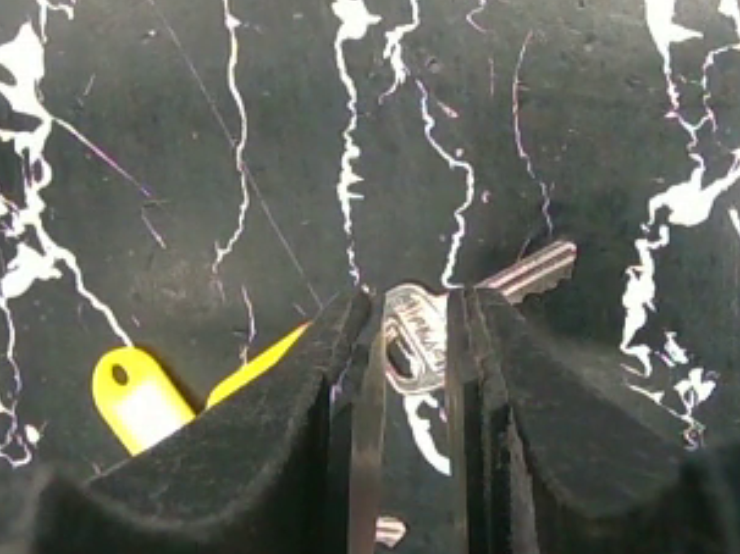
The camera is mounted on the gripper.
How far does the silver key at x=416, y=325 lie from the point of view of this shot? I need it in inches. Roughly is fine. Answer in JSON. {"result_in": 8}
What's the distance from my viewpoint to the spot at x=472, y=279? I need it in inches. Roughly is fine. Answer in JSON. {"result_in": 8}
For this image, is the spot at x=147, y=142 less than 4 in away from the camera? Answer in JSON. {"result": false}
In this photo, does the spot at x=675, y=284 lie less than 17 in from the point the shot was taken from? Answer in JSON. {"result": true}
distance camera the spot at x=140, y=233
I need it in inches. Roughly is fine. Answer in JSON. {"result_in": 9}
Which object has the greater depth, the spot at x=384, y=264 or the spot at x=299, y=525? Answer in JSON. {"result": "spot at x=384, y=264"}
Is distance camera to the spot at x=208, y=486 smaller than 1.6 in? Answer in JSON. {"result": false}
